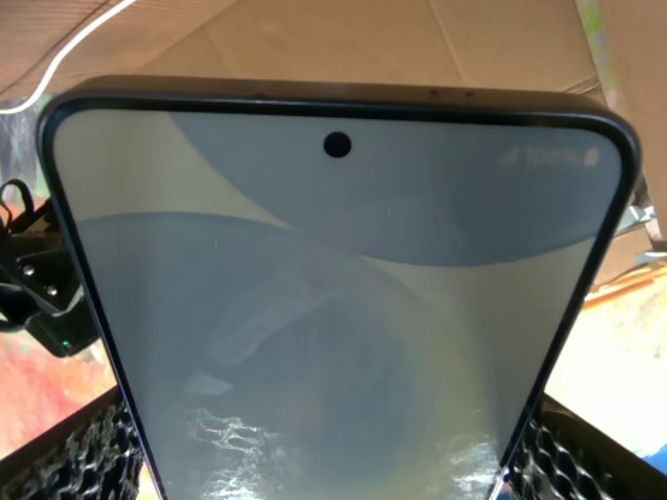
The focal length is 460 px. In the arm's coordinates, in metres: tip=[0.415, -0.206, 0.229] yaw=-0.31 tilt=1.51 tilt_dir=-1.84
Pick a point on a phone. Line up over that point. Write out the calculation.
Phone: at (340, 237)
Where the gripper would land: (332, 408)
Error right in the picture ≈ 0.022 m
Error up in the picture ≈ 0.014 m
Picture right, in the arm's axes = (cos(yaw), sin(yaw)) = (cos(-0.31), sin(-0.31)) = (0.952, -0.305)
Picture up, in the arm's axes = (-sin(yaw), cos(yaw)) = (0.305, 0.952)
Move = error right × picture right + error up × picture up = 0.022 × (0.952, -0.305) + 0.014 × (0.305, 0.952) = (0.025, 0.007) m
Goal = tip + move = (0.415, -0.206) + (0.025, 0.007) = (0.440, -0.199) m
Distance to move = √(0.025² + 0.007²) = 0.026 m
Already lined up (within 0.02 m)? 0.026 ≥ 0.02, so no
